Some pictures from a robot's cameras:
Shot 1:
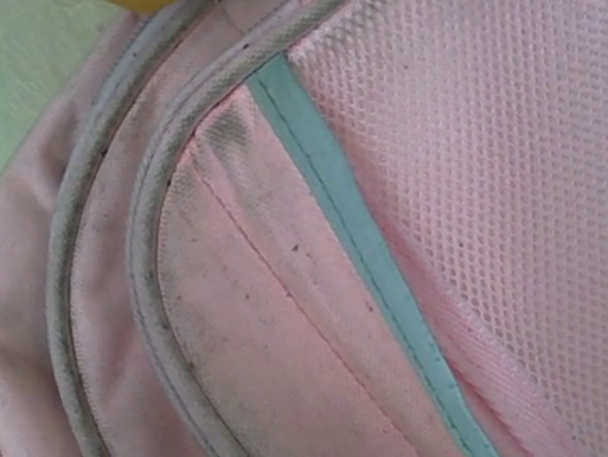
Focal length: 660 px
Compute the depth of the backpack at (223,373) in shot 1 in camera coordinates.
The backpack at (223,373) in shot 1 sits about 0.13 m away.
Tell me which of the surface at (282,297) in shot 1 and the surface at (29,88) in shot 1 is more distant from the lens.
The surface at (29,88) in shot 1 is the more distant one.
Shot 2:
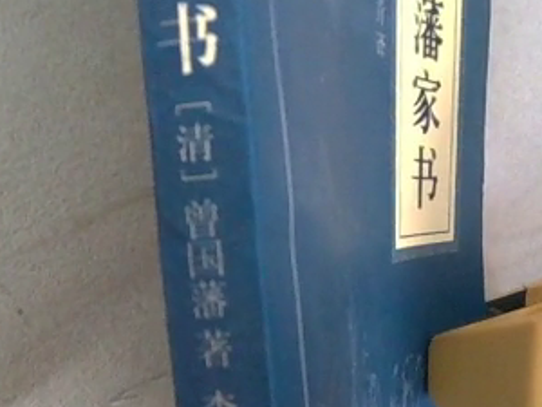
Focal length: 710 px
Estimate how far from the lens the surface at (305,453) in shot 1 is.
Looks like 0.13 m.
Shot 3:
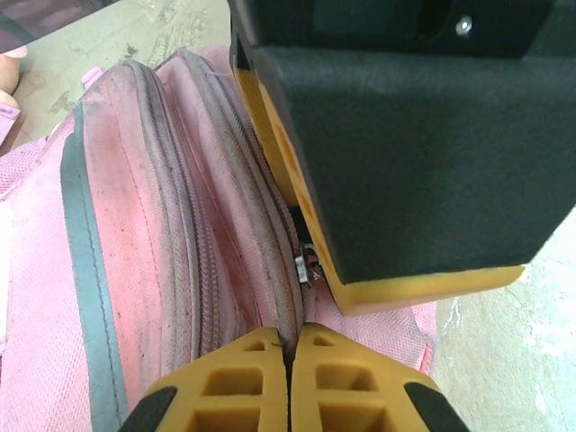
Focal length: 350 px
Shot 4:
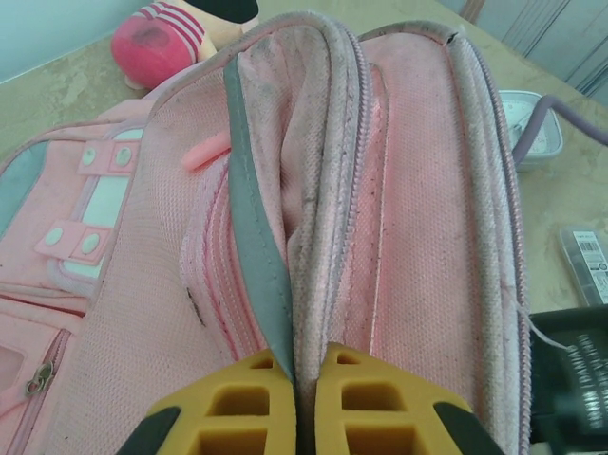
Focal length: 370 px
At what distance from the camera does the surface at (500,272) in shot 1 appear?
The surface at (500,272) in shot 1 sits about 0.13 m away.
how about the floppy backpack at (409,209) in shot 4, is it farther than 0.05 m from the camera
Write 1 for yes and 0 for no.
1
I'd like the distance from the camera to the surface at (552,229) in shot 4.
Estimated at 0.41 m.
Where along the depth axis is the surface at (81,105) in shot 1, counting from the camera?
0.14 m.
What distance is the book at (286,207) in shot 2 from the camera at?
The camera is 0.06 m from the book at (286,207) in shot 2.
